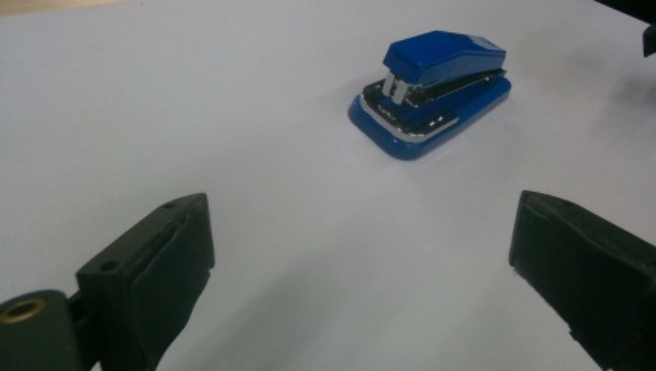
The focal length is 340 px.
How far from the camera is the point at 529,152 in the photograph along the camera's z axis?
22.5 centimetres

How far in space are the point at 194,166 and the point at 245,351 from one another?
0.311 ft

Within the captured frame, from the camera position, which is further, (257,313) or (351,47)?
(351,47)

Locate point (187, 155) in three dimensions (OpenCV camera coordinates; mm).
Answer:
(-73, -16, 177)

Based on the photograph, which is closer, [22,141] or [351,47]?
[22,141]

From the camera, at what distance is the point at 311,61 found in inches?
9.85

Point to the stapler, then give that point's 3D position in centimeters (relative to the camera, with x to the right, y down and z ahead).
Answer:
[429, 93], at (6.2, -5.5, 20.3)

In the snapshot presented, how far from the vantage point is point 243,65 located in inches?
9.16

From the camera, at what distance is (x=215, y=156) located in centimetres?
17.9

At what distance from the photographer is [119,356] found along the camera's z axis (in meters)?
0.061

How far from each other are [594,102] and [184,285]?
13.48 inches

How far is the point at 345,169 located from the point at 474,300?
9.1cm

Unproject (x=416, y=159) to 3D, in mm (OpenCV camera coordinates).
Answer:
(55, -15, 203)

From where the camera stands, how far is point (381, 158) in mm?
198

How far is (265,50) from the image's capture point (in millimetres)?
249

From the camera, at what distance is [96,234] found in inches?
5.60

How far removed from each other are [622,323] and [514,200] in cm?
14.4

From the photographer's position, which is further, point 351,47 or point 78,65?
point 351,47
